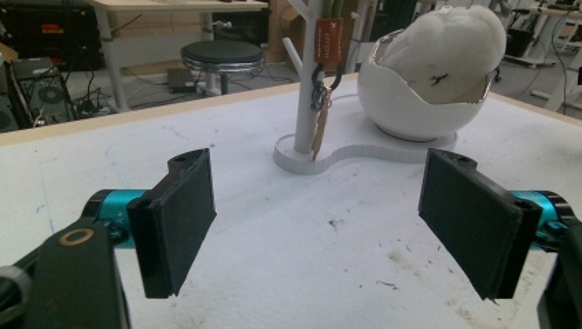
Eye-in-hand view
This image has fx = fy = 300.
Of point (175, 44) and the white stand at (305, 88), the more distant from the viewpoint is point (175, 44).
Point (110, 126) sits 32.9 cm from the camera.
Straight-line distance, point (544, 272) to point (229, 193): 24.3 cm.
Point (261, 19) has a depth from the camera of 263.6 cm.
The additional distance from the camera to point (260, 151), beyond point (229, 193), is 6.2 cm.
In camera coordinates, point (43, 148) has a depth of 28.3 cm.
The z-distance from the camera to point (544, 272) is 21.3 cm.
